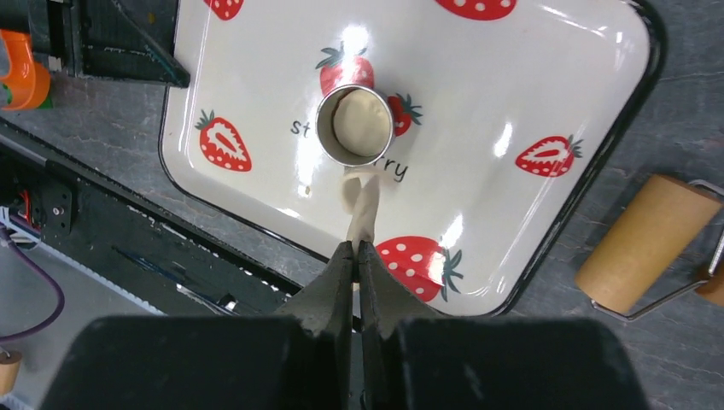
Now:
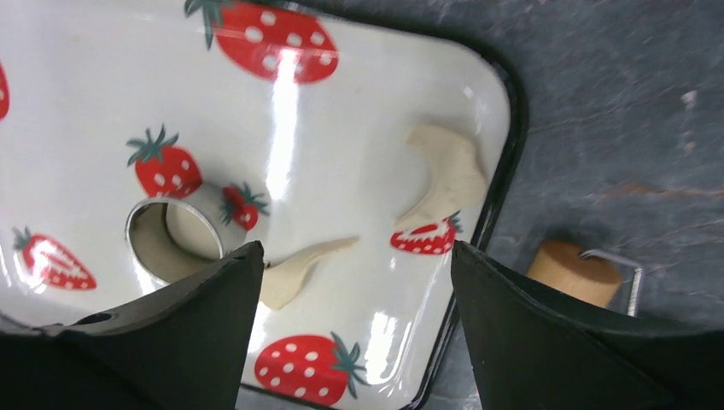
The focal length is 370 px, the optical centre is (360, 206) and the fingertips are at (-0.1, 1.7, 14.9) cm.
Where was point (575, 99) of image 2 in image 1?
[706, 57]
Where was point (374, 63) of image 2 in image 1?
[544, 9]
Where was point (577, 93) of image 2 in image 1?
[709, 52]
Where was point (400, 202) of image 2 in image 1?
[534, 127]
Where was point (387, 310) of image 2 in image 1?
[494, 223]
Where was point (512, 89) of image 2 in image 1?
[656, 40]
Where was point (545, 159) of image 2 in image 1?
[668, 105]
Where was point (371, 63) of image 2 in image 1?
[542, 9]
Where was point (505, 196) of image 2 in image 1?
[625, 133]
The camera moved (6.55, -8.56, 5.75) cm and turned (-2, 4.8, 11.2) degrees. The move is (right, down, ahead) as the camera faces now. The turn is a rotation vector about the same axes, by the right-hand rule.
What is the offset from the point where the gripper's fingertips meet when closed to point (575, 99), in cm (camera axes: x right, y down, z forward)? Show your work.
Same point in image 1: (706, 57)
Lens distortion: small
Without the rotation = (706, 57) rotated by (2, -4.8, -11.2) degrees = (623, -6)
Shift in y = -6 - 99 = -105 px
Pixels from centre = -6 - 206 = -212 px
Depth = (focal length * move down - pixels from centre * move ahead) / shift = (370 * (-8.56) - (-212) * 5.75) / (-105) = (-3167.2 - (-1219)) / (-105) = -1948.2 / (-105) = 18.6 cm
Right of the camera = (x - centre x) * depth / focal length = (575 - 360) * 18.6 / 370 = 10.8 cm
Down from the camera = (y - centre y) * depth / focal length = (99 - 206) * 18.6 / 370 = -5.4 cm
Offset = (right, down, depth) - fingertips = (10.8, -5.4, 18.6) - (-0.1, 1.7, 14.9) = (10.9, -7.1, 3.7) cm
If I closed now, would that point be between the fingertips? no
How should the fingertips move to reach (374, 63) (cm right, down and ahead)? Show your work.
Same point in image 1: (544, 9)
Lens distortion: small
Without the rotation = (544, 9) rotated by (2, -4.8, -11.2) degrees = (469, -30)
Shift in x = 469 - 374 = 95 px
Pixels from centre = 469 - 360 = 109 px
Depth = (focal length * move right - pixels from centre * move ahead) / shift = (370 * 6.55 - 109 * 5.75) / 95 = (2423.5 - 626.75) / 95 = 1796.75 / 95 = 18.9 cm
Right of the camera = (x - centre x) * depth / focal length = (374 - 360) * 18.9 / 370 = 0.7 cm
Down from the camera = (y - centre y) * depth / focal length = (63 - 206) * 18.9 / 370 = -7.3 cm
Offset = (right, down, depth) - fingertips = (0.7, -7.3, 18.9) - (-0.1, 1.7, 14.9) = (0.8, -9.0, 4.0) cm
If I closed now, would that point be between the fingertips? no
